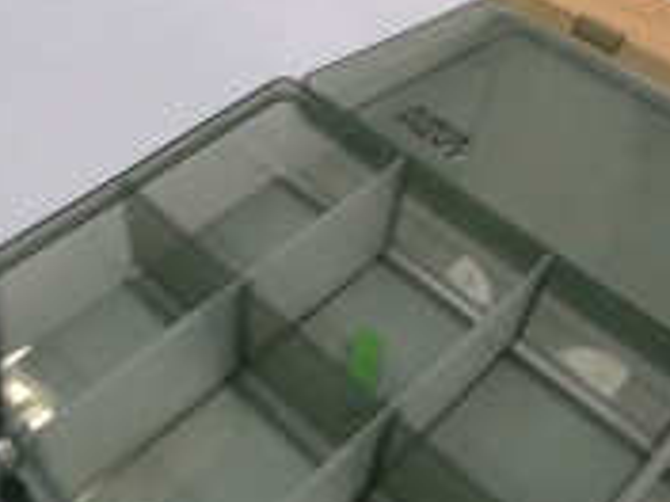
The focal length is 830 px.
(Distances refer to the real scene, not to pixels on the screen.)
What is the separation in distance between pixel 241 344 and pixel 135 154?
98 mm

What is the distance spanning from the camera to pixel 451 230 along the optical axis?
27.1 centimetres

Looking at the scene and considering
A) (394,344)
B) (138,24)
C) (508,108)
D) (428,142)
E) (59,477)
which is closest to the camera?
(59,477)

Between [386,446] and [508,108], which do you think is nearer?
[386,446]

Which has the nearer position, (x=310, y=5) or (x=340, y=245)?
(x=340, y=245)

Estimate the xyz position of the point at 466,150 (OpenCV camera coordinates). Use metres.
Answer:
(0.044, -0.035, 0.287)

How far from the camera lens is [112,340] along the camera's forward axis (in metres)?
0.24

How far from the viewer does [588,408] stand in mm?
236

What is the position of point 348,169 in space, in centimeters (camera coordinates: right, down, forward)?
(0.4, -2.8, 27.8)

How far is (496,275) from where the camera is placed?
0.858ft

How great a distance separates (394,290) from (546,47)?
13.6 centimetres

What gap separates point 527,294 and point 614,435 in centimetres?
4.8

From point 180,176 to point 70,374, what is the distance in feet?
0.21

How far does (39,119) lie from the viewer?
0.966ft

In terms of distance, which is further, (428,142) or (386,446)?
(428,142)

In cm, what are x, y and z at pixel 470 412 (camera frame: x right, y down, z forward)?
(3.7, 4.4, 23.2)

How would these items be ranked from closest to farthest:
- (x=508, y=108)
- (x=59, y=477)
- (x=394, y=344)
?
(x=59, y=477) → (x=394, y=344) → (x=508, y=108)

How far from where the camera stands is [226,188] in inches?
10.34

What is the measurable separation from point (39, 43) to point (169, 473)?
0.637 ft

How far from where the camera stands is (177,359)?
20.1 cm

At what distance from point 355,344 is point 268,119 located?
2.94 inches

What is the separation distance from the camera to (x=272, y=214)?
0.896 feet

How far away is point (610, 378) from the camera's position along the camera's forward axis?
0.24 metres
